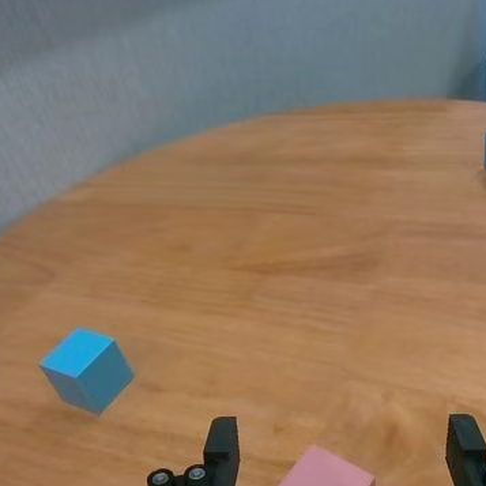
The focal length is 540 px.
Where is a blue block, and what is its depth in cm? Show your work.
Position in the image: (87, 369)
Opposite edges: (61, 343), (115, 397)
Apparent size = sqrt((115 - 61)^2 + (397 - 343)^2) = 76 px
Actual size ≈ 4.2 cm
Depth = focal length * actual size / apparent size = 540 * 4.2 / 76 = 29.8 cm
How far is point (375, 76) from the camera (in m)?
0.944
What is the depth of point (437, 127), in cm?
50.1
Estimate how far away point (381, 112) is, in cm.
55.2
